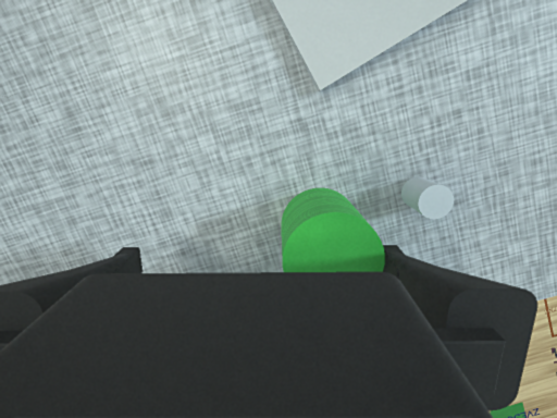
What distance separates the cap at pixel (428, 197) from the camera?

16.1 centimeters

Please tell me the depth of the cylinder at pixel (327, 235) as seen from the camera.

13.6 centimeters

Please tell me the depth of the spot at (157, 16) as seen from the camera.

16.3 centimeters

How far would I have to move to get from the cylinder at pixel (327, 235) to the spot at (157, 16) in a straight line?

13.0 centimeters

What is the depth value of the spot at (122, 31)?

16.4 centimeters

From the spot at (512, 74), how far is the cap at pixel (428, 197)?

7.7 centimeters

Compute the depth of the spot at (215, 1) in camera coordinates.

16.1 centimeters

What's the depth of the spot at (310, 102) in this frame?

17.2 centimeters

